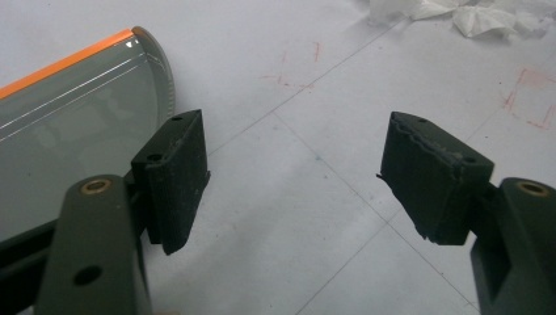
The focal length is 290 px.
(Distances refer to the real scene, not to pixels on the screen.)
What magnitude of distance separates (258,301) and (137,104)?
0.455 ft

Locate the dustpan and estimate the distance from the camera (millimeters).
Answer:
(64, 118), 176 millimeters

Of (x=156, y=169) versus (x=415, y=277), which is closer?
(x=156, y=169)

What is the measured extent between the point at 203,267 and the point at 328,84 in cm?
13.3

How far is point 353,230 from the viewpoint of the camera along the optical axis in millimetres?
145

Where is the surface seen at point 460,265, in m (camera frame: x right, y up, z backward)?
(0.089, -0.053, -0.137)

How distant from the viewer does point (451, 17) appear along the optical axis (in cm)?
21.5

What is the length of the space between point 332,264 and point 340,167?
53 millimetres

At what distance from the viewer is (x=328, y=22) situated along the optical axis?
21.4 centimetres

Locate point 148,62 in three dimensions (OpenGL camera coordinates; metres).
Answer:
(-0.090, 0.066, -0.197)

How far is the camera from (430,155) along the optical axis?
0.082 meters

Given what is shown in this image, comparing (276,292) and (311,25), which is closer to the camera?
(276,292)

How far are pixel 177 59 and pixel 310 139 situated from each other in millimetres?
111

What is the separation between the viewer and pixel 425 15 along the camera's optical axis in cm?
21.6

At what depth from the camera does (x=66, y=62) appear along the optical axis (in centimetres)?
19.3

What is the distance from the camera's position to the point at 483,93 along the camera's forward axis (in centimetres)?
18.3

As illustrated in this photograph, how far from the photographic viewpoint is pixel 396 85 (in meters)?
0.187

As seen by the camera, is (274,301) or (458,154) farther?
(274,301)
